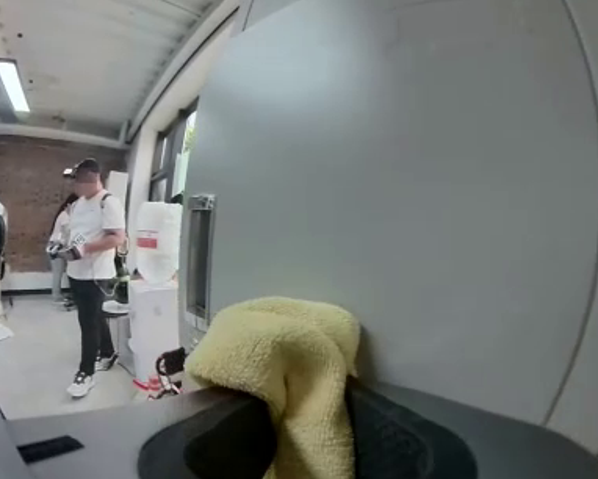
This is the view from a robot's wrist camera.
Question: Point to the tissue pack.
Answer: This photo doesn't show any tissue pack.

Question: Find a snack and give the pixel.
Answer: I can't tell, because I don't see any snack.

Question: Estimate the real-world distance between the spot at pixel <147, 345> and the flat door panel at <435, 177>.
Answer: From the spot at pixel <147, 345> to the flat door panel at <435, 177> it is 167.4 centimetres.

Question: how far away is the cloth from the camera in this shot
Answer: Along the camera's viewing axis, the cloth is 7.9 centimetres out.

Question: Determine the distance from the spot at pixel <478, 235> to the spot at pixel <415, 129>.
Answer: Taking depth into account, the spot at pixel <478, 235> and the spot at pixel <415, 129> are 5.0 centimetres apart.

